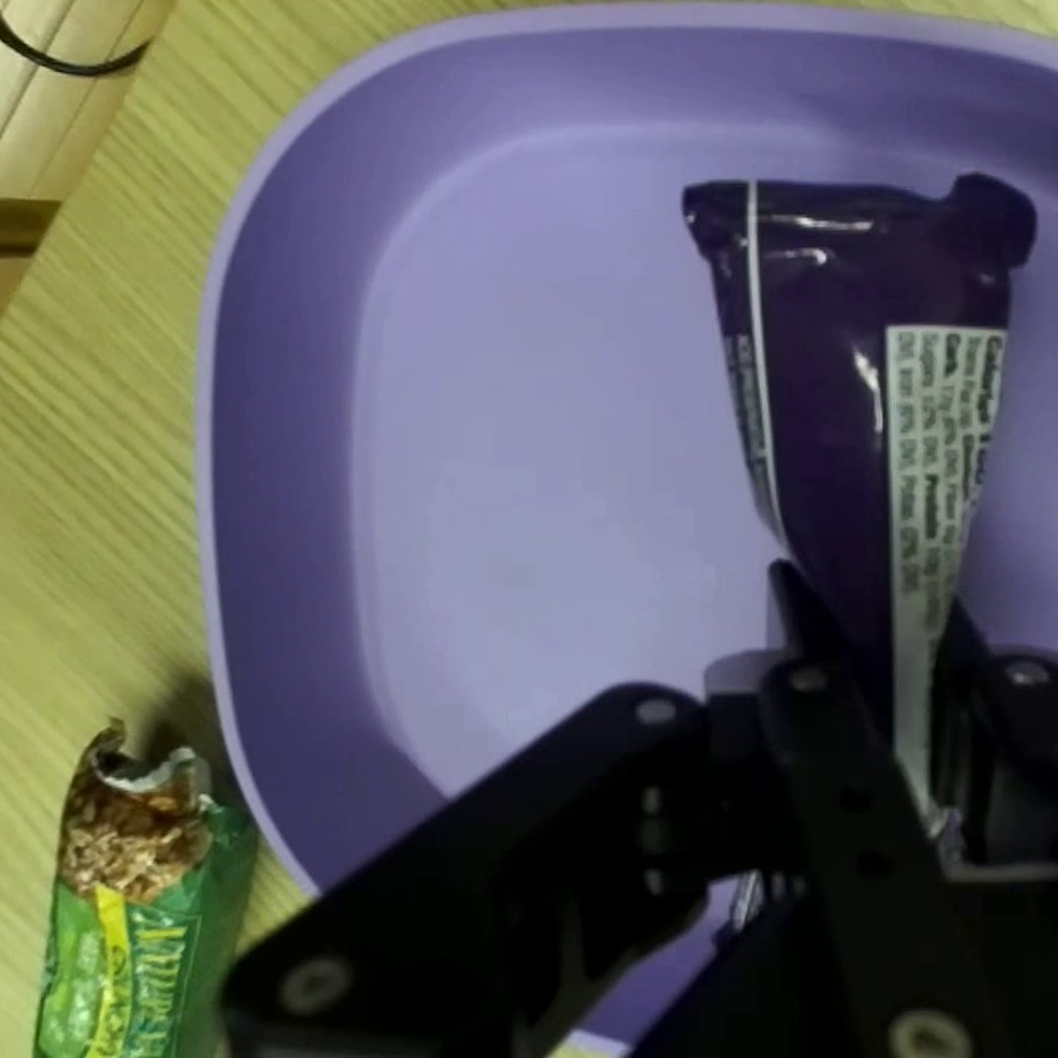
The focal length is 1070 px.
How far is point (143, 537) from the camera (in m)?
0.24
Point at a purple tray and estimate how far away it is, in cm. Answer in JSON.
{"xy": [534, 440], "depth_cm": 21.1}
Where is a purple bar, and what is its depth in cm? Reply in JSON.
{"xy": [875, 440], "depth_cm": 13.7}
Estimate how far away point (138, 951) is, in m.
0.24
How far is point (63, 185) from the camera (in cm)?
108.5
